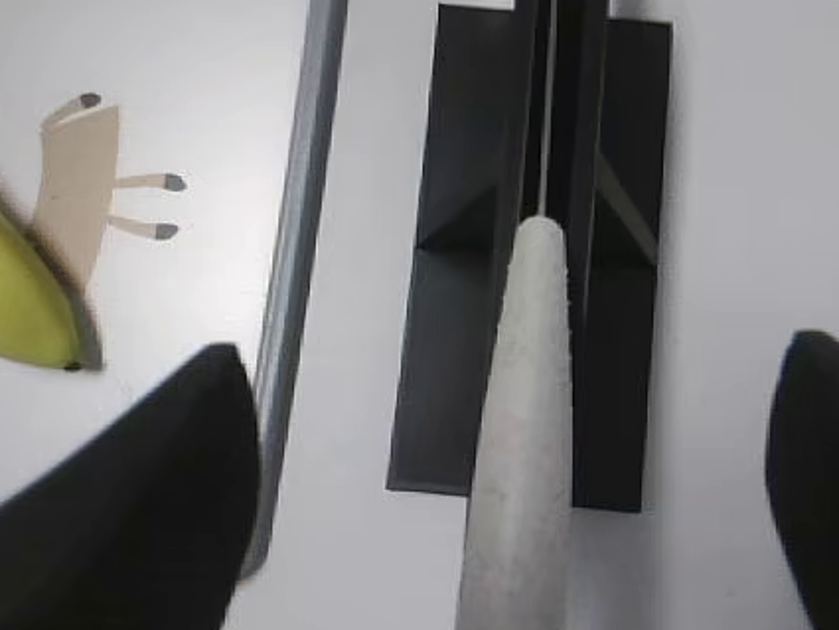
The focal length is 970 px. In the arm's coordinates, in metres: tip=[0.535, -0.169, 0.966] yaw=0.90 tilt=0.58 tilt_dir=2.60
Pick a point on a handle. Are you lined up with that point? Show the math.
Handle: at (522, 449)
Spot straight below the gripper: (538, 399)
Error right in the image ~ -0.004 m
Error up in the image ~ -0.008 m
Image right, in the arm's axes = (cos(yaw), sin(yaw)) = (cos(0.90), sin(0.90)) = (0.622, 0.783)
Image up, in the arm's axes = (-sin(yaw), cos(yaw)) = (-0.783, 0.622)
Move = error right * image right + error up * image up = -0.004 * (0.622, 0.783) + (-0.008) * (-0.783, 0.622) = (0.004, -0.008) m
Goal = tip + move = (0.535, -0.169) + (0.004, -0.008) = (0.539, -0.177) m
Distance to move = sqrt(0.004**2 + (-0.008)**2) = 0.009 m
Lined up (within 0.02 m)? 0.009 < 0.02, so yes
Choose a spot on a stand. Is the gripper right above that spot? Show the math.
Stand: at (528, 170)
Spot straight below the gripper: (538, 399)
Error right in the image ~ -0.003 m
Error up in the image ~ 0.044 m
Image right, in the arm's axes = (cos(yaw), sin(yaw)) = (cos(0.90), sin(0.90)) = (0.622, 0.783)
Image up, in the arm's axes = (-sin(yaw), cos(yaw)) = (-0.783, 0.622)
Move = error right * image right + error up * image up = -0.003 * (0.622, 0.783) + 0.044 * (-0.783, 0.622) = (-0.036, 0.025) m
Goal = tip + move = (0.535, -0.169) + (-0.036, 0.025) = (0.499, -0.144) m
Distance to move = sqrt((-0.036)**2 + 0.025**2) = 0.044 m
Lined up (within 0.02 m)? 0.044 >= 0.02, so no
